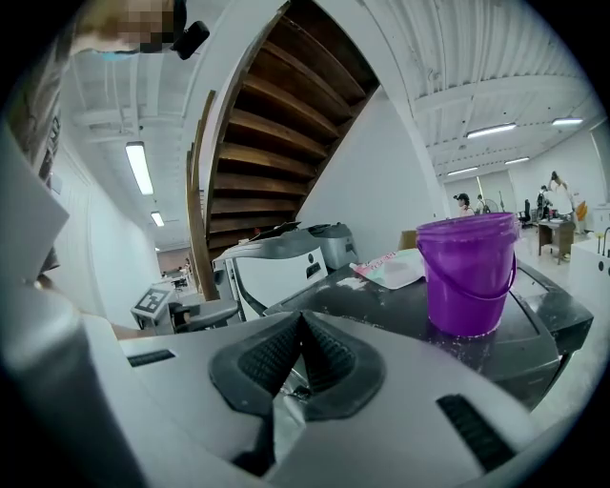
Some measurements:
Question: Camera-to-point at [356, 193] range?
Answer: ~141.7 cm.

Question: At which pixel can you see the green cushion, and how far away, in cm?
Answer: No green cushion in view.

